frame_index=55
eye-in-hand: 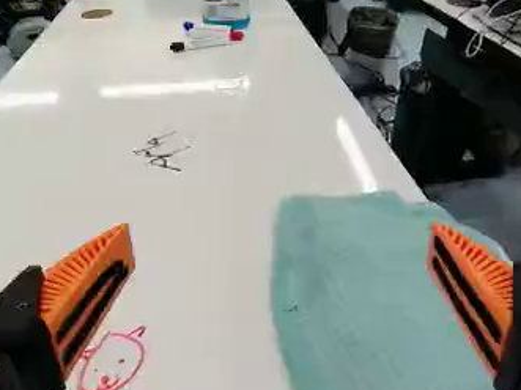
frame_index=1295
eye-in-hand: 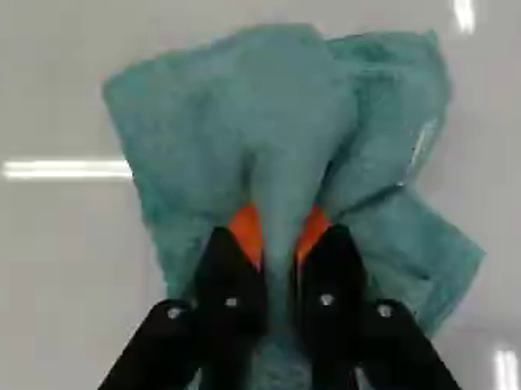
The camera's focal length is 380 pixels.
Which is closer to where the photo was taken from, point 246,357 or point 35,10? point 246,357
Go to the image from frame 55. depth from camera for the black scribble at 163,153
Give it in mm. 501 millimeters
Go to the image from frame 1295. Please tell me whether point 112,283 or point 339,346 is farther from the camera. point 112,283
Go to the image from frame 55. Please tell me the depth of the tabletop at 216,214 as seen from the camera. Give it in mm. 417 millimeters
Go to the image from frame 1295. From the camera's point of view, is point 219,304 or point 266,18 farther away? point 266,18
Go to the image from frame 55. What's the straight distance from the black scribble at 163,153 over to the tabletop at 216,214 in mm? 140 millimeters
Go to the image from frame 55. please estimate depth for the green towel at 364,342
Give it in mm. 299 millimeters
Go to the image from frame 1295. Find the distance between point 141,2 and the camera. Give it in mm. 236 millimeters
